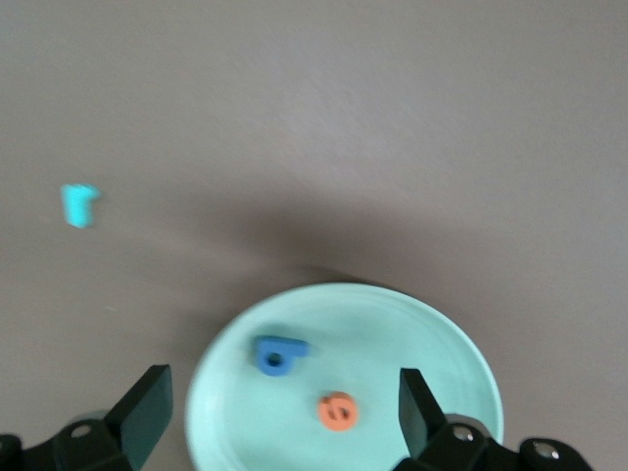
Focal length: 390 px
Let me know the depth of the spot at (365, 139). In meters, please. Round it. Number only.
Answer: 0.24
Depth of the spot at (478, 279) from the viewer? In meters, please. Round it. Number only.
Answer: 0.25
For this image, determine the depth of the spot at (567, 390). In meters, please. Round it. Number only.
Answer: 0.26
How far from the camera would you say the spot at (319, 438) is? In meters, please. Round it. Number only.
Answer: 0.27
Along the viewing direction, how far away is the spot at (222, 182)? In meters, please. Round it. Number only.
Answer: 0.25
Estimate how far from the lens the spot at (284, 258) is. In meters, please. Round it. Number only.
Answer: 0.25
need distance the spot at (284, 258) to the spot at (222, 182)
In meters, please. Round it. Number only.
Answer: 0.06
